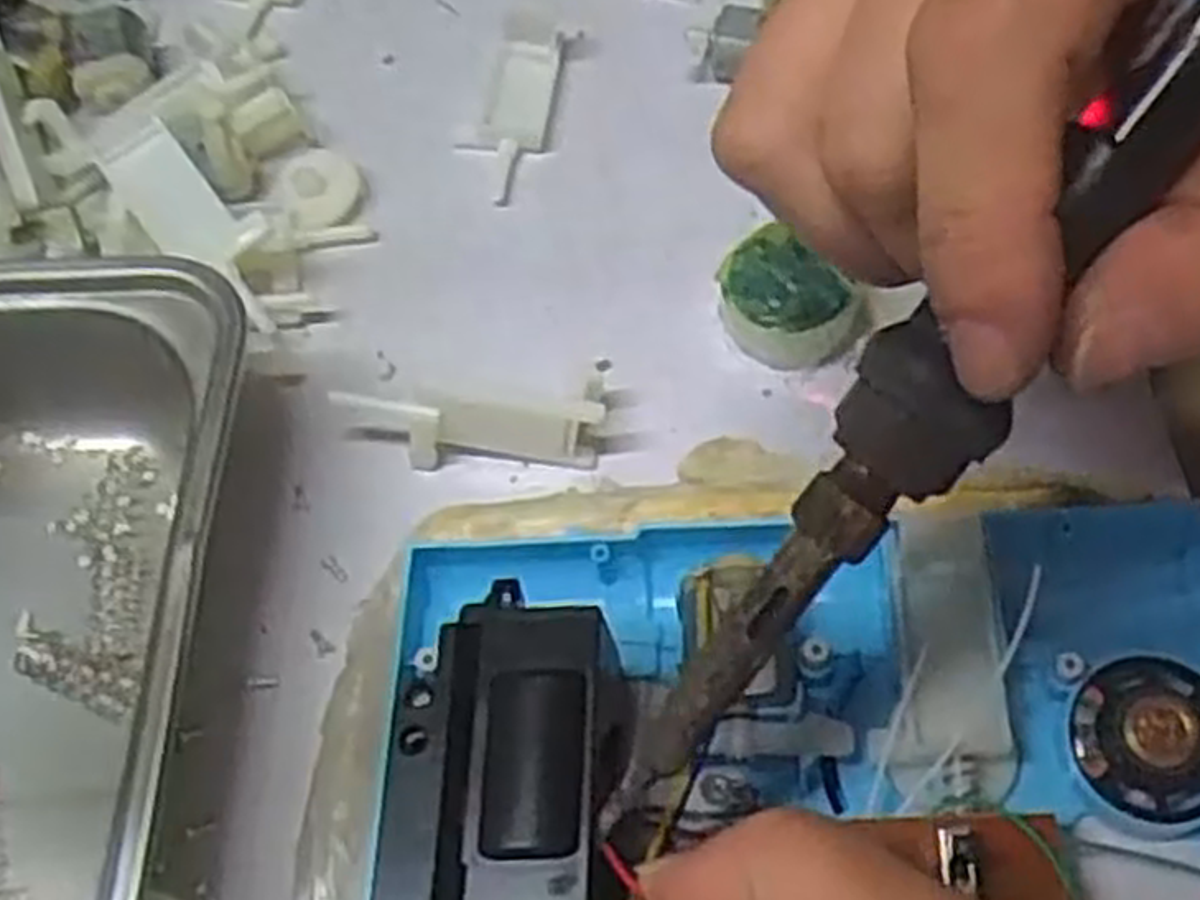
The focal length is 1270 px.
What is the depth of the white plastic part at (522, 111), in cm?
34.3
